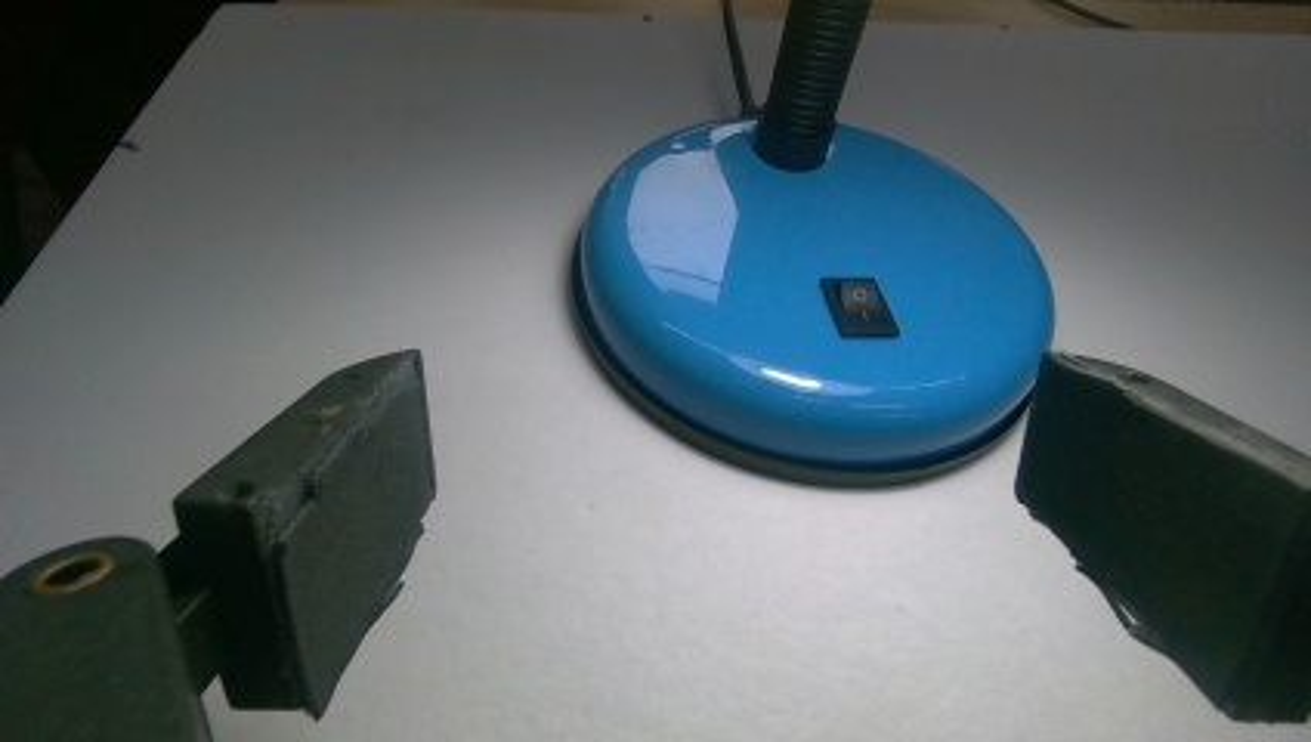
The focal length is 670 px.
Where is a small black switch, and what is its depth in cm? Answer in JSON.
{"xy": [861, 316], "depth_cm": 16.9}
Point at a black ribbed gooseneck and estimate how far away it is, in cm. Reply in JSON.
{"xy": [808, 54], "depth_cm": 18.9}
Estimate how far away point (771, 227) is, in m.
0.19
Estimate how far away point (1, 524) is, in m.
0.14
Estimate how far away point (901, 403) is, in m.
0.16
